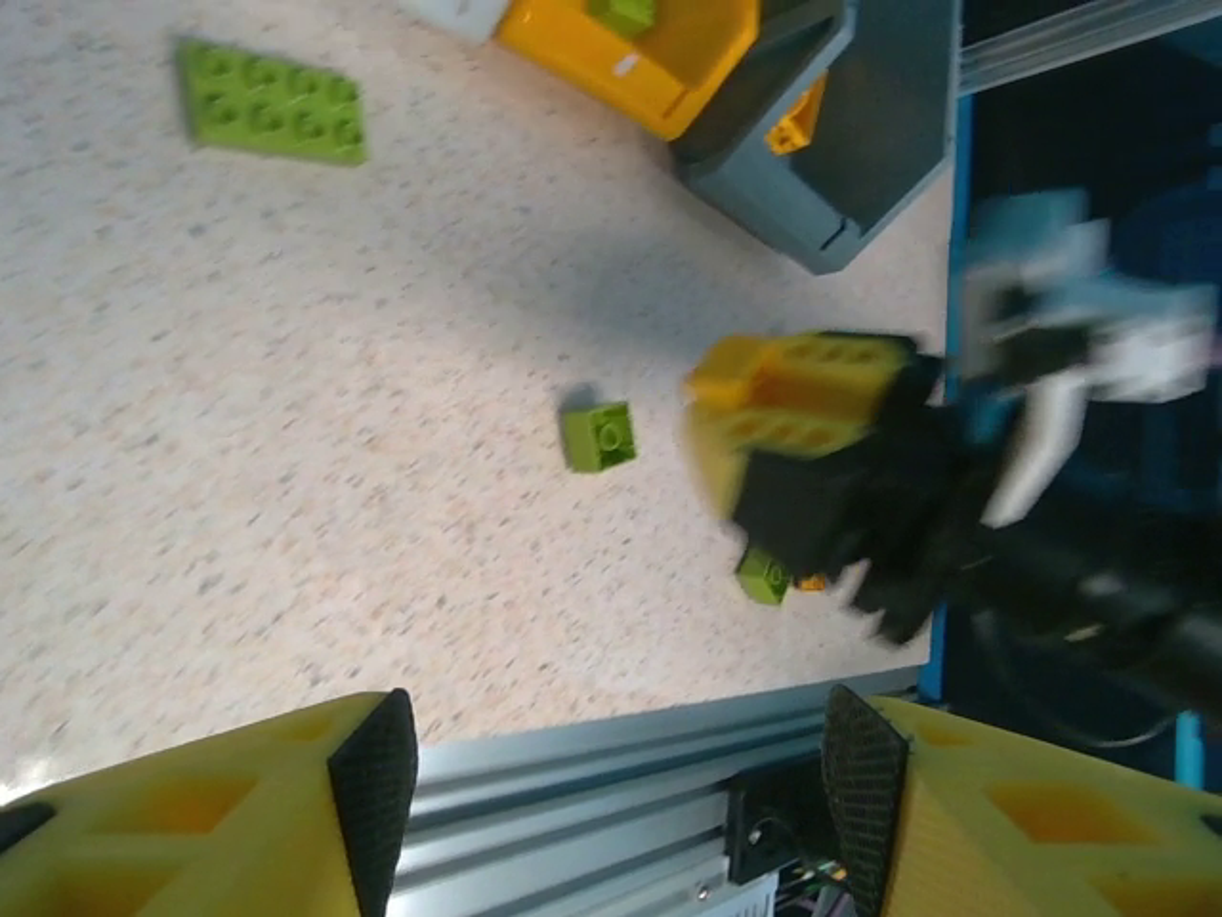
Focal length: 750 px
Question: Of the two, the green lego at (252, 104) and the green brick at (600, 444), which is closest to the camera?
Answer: the green lego

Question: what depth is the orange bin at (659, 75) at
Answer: 37.3 cm

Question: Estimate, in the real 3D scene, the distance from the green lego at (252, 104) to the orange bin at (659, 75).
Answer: 20.0 cm

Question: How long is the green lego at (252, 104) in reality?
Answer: 6.4 cm

